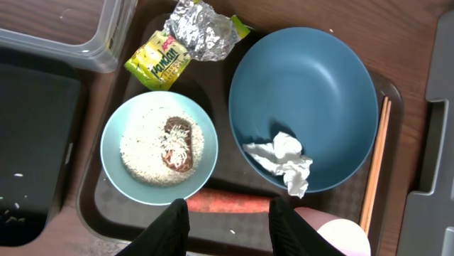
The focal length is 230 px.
As seen in the picture, which way should the gripper move horizontally to make room between itself and the black tray at column 115, row 217? -> right
How should the gripper move laterally to back off from the carrot: to the right or to the left? -> right
right or left: to end up in the horizontal centre of the frame, which way does the light-blue bowl at column 147, row 194 move? -> right
Does forward motion of 31 centimetres put the gripper's fingertips on the far side of the point level with the black tray at column 115, row 217? -> yes
